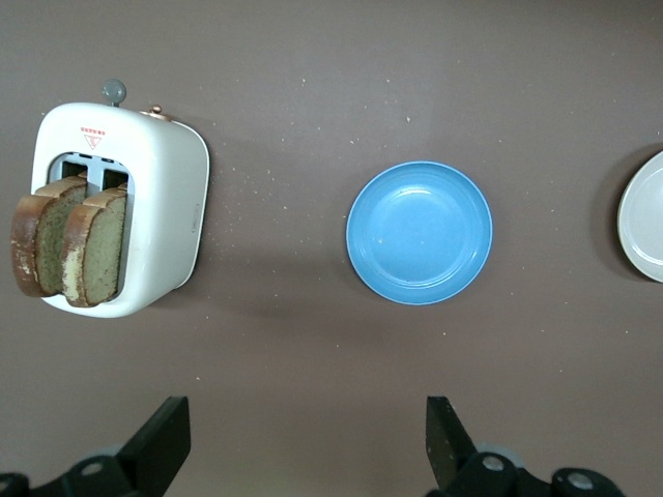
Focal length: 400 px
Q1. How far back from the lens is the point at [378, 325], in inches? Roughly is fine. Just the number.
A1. 24

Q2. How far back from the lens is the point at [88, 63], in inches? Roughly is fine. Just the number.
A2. 21

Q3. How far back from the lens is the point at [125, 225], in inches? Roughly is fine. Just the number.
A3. 16

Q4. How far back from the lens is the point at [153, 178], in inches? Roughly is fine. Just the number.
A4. 16

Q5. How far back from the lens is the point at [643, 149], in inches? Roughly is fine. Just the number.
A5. 22

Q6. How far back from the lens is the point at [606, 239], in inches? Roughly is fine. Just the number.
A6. 23

